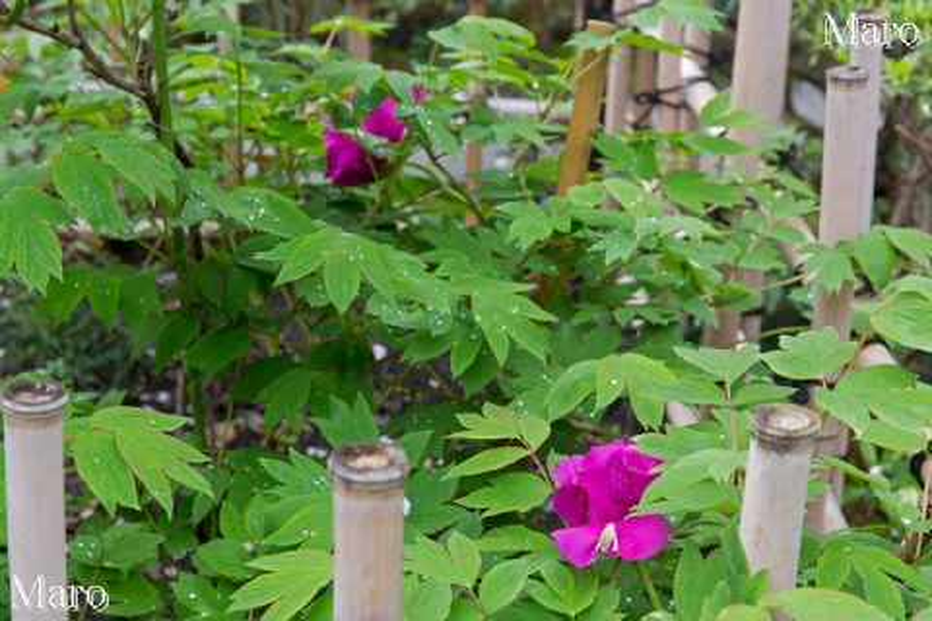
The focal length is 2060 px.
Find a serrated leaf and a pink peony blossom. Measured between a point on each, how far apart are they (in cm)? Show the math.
Serrated leaf: pixel (810, 356), depth: about 173.7 cm
Pink peony blossom: pixel (606, 505), depth: about 176.3 cm
Difference in the image plane: about 21.3 cm
Depth difference = 176.3 - 173.7 = 2.6 cm
Total distance = sqrt(difference in the image plane^2 + depth difference^2) = sqrt(21.3^2 + 2.6^2) = 21.5 cm
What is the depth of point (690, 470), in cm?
158.9
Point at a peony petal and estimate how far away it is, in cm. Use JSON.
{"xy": [604, 484], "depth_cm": 176.6}
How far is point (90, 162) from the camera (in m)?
1.903
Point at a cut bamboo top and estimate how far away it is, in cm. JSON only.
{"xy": [369, 468], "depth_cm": 139.9}
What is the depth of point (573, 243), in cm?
242.3
